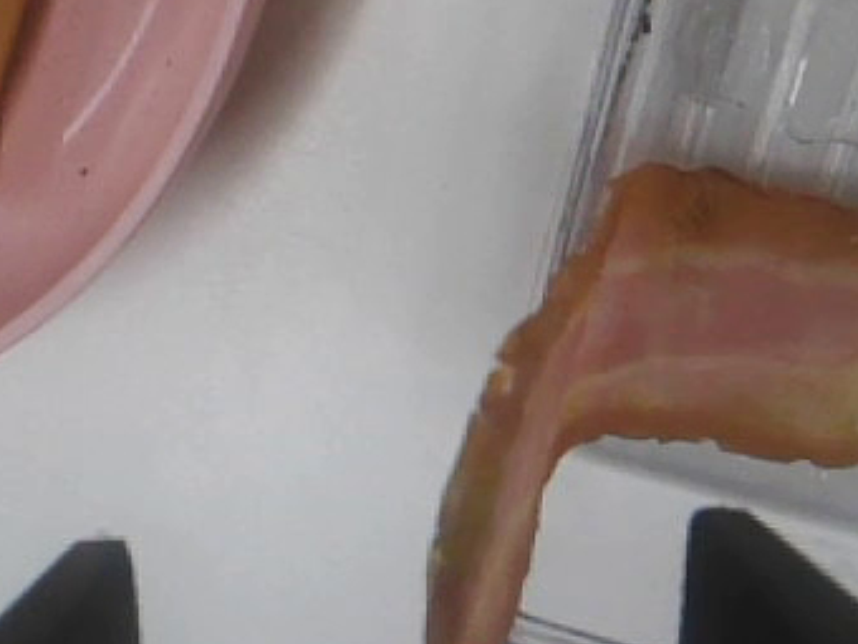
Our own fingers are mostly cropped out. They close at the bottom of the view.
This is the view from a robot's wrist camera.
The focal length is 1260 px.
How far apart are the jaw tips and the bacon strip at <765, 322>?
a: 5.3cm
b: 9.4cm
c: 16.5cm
b: 9.4cm
